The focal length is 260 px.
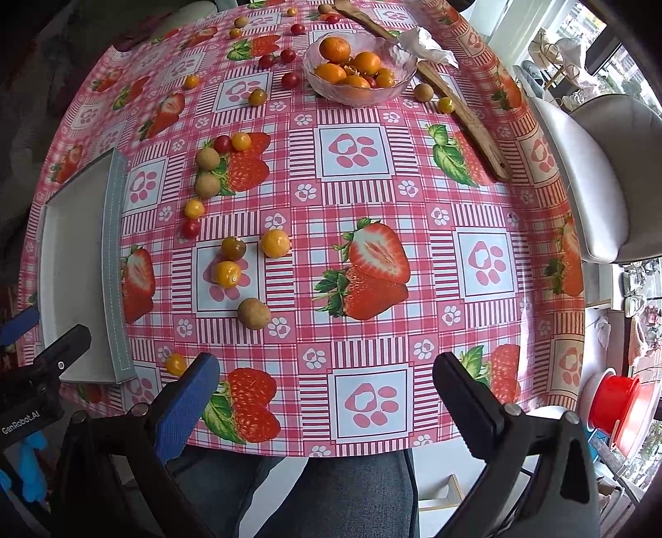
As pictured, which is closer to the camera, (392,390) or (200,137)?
(392,390)

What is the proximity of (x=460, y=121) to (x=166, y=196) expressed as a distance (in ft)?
1.17

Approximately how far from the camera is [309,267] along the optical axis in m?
0.22

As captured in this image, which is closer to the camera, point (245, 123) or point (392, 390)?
point (392, 390)

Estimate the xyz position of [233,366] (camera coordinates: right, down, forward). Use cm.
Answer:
(-8.4, 7.8, 21.6)

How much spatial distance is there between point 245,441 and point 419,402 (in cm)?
16.9

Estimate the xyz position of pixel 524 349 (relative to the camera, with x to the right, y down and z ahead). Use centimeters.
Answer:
(21.3, 7.2, 20.4)

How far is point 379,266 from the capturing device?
0.719 ft

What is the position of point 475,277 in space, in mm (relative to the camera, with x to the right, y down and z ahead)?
(145, -5, 216)

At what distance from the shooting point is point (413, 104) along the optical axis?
0.24m

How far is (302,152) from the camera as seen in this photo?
0.768ft

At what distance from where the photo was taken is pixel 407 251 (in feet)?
0.72

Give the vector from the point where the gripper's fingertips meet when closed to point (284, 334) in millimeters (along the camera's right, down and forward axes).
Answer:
(-37, 9, 89)

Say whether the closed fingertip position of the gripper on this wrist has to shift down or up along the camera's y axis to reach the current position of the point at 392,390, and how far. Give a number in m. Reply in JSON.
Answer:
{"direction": "down", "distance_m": 0.060}

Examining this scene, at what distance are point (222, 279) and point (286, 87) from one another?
0.24 m

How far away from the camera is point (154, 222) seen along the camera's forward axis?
235 mm

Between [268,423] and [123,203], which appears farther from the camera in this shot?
[123,203]

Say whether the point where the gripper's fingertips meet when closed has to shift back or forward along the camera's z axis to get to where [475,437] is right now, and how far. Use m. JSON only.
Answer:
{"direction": "back", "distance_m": 0.066}

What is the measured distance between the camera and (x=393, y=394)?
0.21 metres

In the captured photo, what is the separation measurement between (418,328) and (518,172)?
22.9 cm

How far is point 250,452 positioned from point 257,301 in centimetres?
14.9

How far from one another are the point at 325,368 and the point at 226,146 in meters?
0.24

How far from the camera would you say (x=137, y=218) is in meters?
0.24

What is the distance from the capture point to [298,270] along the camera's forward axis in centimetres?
22.3

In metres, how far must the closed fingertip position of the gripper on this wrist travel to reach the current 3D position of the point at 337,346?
0.09
